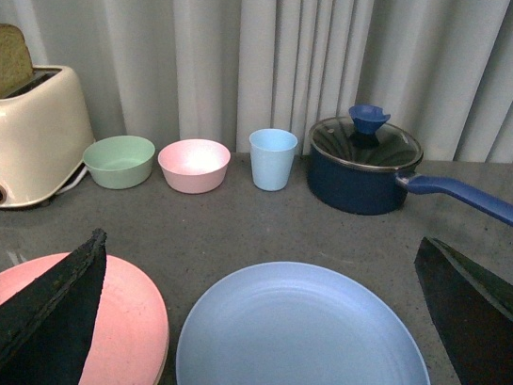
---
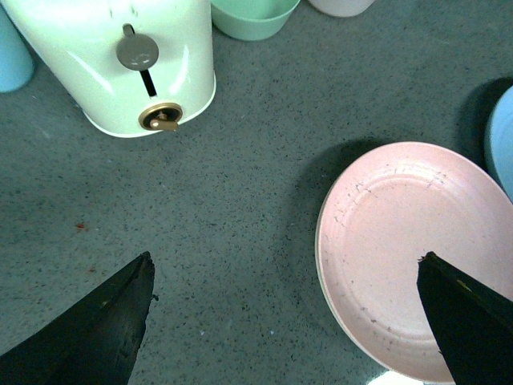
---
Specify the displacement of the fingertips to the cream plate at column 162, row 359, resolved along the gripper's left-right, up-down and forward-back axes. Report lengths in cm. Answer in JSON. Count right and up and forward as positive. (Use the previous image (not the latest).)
{"right_cm": -6.7, "up_cm": -24.8, "forward_cm": 12.5}
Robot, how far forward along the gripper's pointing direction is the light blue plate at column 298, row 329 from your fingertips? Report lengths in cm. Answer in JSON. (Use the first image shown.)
{"answer_cm": 17.4}
